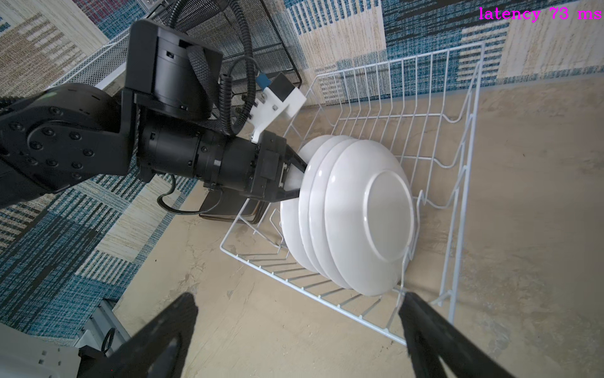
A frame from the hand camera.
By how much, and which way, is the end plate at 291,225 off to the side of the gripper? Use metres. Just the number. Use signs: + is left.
+0.007
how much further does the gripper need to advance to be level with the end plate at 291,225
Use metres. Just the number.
0.163
